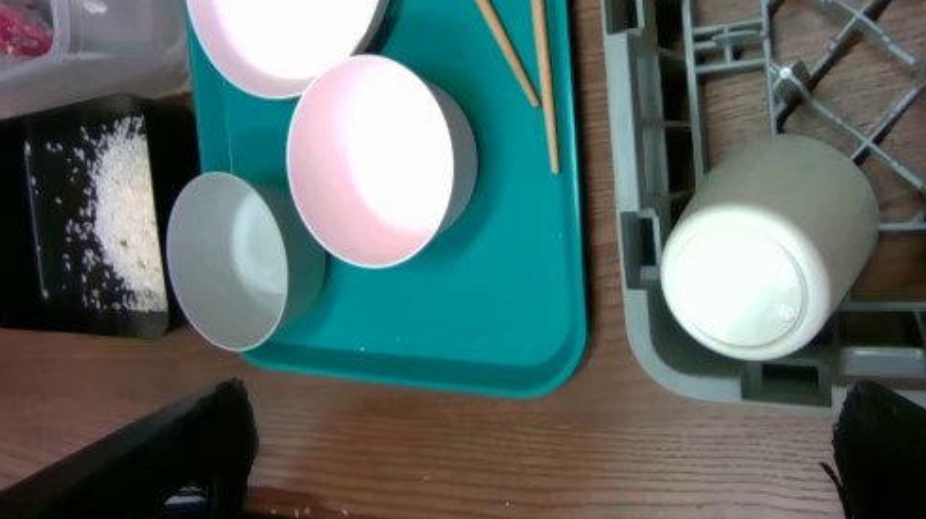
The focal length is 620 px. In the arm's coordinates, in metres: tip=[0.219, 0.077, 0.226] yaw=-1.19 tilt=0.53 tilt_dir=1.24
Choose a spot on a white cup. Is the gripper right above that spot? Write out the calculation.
White cup: at (771, 236)
Spot straight below the gripper: (692, 263)
Error right in the picture ~ 0.024 m
Error up in the picture ~ 0.011 m
Picture right, in the arm's axes = (cos(yaw), sin(yaw)) = (cos(-1.19), sin(-1.19)) = (0.372, -0.928)
Picture up, in the arm's axes = (-sin(yaw), cos(yaw)) = (0.928, 0.372)
Move = error right * picture right + error up * picture up = 0.024 * (0.372, -0.928) + 0.011 * (0.928, 0.372) = (0.019, -0.018) m
New position = tip + move = (0.219, 0.077) + (0.019, -0.018) = (0.238, 0.059) m
Length of the move = sqrt(0.019**2 + (-0.018)**2) = 0.026 m
Lined up (within 0.02 m)? 0.026 >= 0.02, so no
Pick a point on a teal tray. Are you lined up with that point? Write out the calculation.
Teal tray: at (462, 321)
Spot straight below the gripper: (692, 263)
Error right in the picture ~ -0.163 m
Error up in the picture ~ -0.074 m
Picture right, in the arm's axes = (cos(yaw), sin(yaw)) = (cos(-1.19), sin(-1.19)) = (0.372, -0.928)
Picture up, in the arm's axes = (-sin(yaw), cos(yaw)) = (0.928, 0.372)
Move = error right * picture right + error up * picture up = -0.163 * (0.372, -0.928) + (-0.074) * (0.928, 0.372) = (-0.129, 0.124) m
New position = tip + move = (0.219, 0.077) + (-0.129, 0.124) = (0.090, 0.201) m
Length of the move = sqrt((-0.129)**2 + 0.124**2) = 0.179 m
Lined up (within 0.02 m)? 0.179 >= 0.02, so no
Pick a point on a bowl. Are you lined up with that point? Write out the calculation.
Bowl: at (382, 146)
Spot straight below the gripper: (692, 263)
Error right in the picture ~ -0.214 m
Error up in the picture ~ 0.035 m
Picture right, in the arm's axes = (cos(yaw), sin(yaw)) = (cos(-1.19), sin(-1.19)) = (0.372, -0.928)
Picture up, in the arm's axes = (-sin(yaw), cos(yaw)) = (0.928, 0.372)
Move = error right * picture right + error up * picture up = -0.214 * (0.372, -0.928) + 0.035 * (0.928, 0.372) = (-0.047, 0.212) m
New position = tip + move = (0.219, 0.077) + (-0.047, 0.212) = (0.172, 0.289) m
Length of the move = sqrt((-0.047)**2 + 0.212**2) = 0.217 m
Lined up (within 0.02 m)? 0.217 >= 0.02, so no
